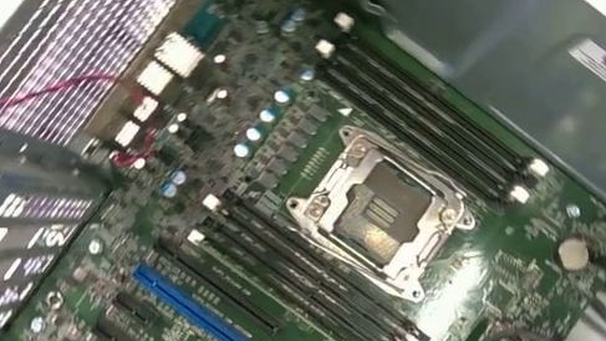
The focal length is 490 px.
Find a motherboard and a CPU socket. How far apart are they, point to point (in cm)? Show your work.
Motherboard: at (316, 214), depth ≈ 29.9 cm
CPU socket: at (382, 213), depth ≈ 30.6 cm
Offset in the image plane ≈ 4.1 cm
Depth offset = 30.6 − 29.9 = 0.7 cm
Distance = √(offset in the image plane² + depth offset²) = √(4.1² + 0.7²) = 4.2 cm
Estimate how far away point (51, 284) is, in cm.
29.8
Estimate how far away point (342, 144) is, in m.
0.307
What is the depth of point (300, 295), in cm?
30.1
